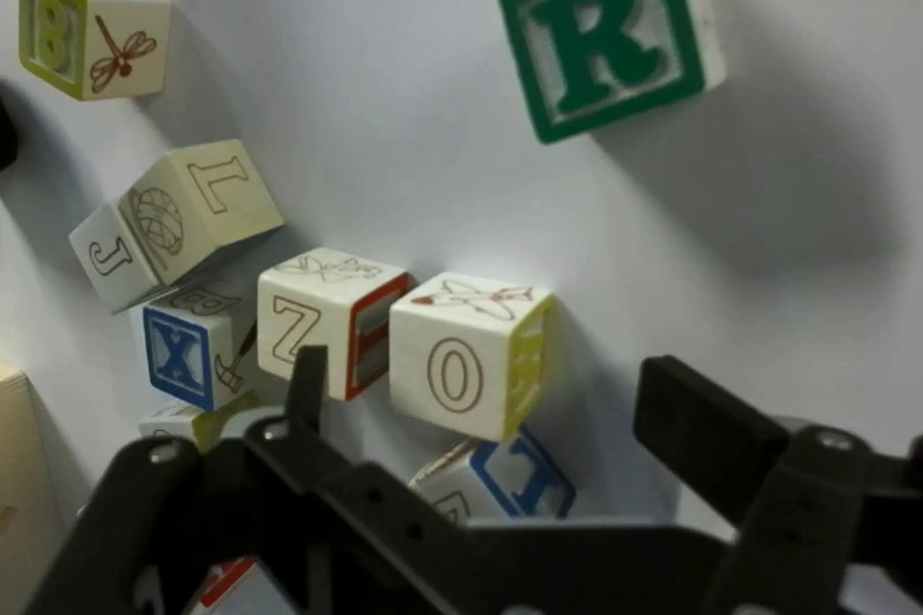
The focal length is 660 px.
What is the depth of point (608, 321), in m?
0.165
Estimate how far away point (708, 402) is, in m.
0.130
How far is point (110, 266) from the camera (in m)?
0.217
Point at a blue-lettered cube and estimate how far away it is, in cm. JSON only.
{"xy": [200, 329], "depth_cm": 20.1}
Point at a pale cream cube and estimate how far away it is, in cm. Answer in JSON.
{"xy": [473, 338], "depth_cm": 15.1}
